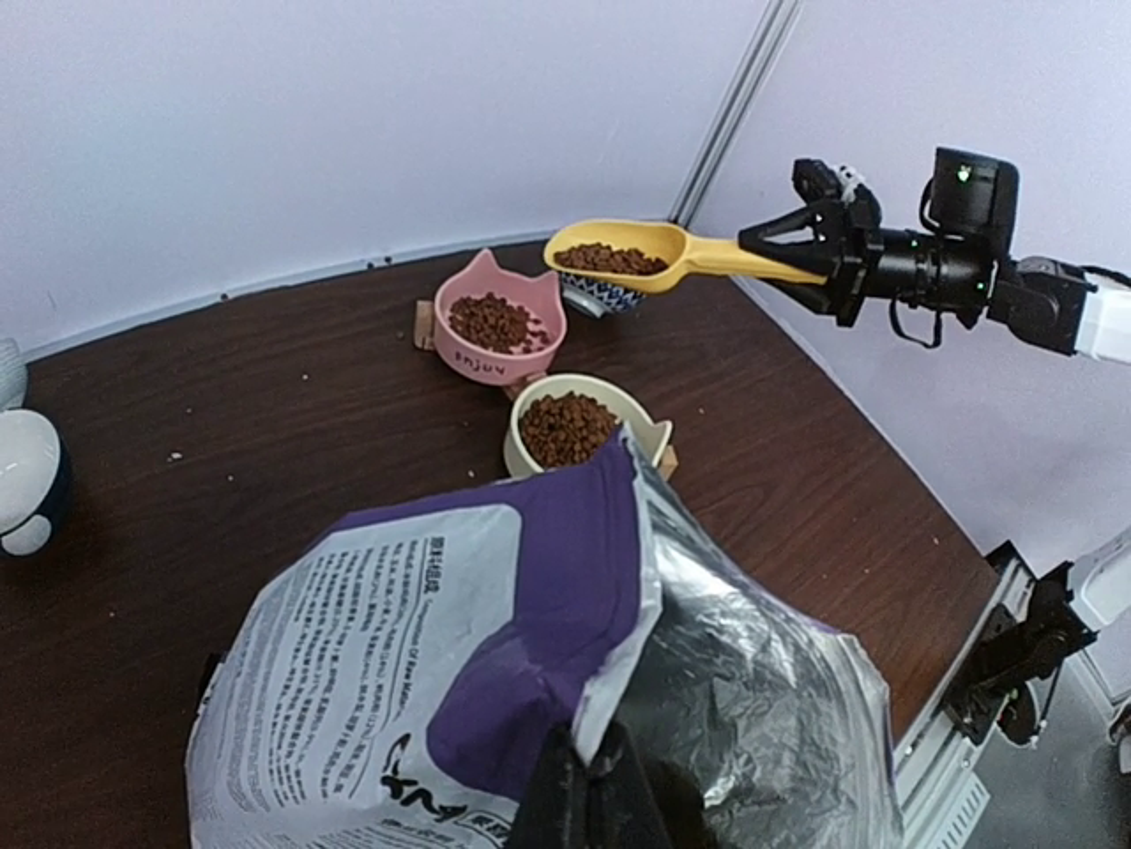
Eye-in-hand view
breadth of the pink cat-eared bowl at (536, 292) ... 128 millimeters
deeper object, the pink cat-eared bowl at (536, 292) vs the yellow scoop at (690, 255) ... the pink cat-eared bowl
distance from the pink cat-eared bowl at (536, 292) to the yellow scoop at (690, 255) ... 199 millimeters
